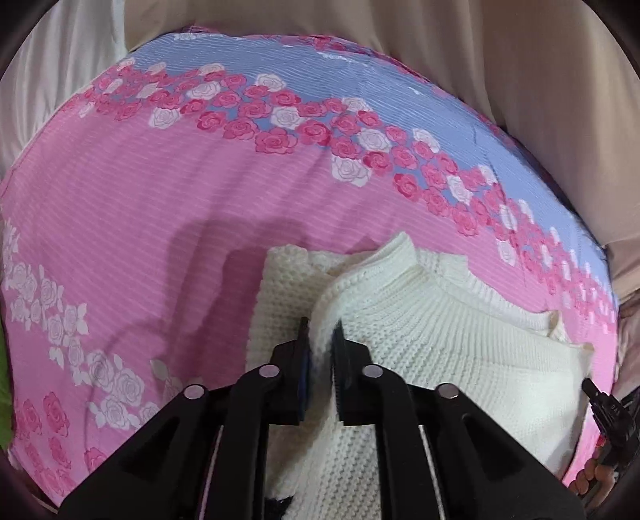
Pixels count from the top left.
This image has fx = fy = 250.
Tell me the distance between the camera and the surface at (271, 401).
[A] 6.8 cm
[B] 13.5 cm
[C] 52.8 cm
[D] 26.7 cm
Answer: [A] 6.8 cm
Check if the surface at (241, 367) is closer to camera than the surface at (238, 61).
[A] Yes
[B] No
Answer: [A] Yes
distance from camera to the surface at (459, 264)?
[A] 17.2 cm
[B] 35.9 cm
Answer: [A] 17.2 cm
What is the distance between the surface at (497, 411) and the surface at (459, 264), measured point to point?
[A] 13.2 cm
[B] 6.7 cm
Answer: [A] 13.2 cm
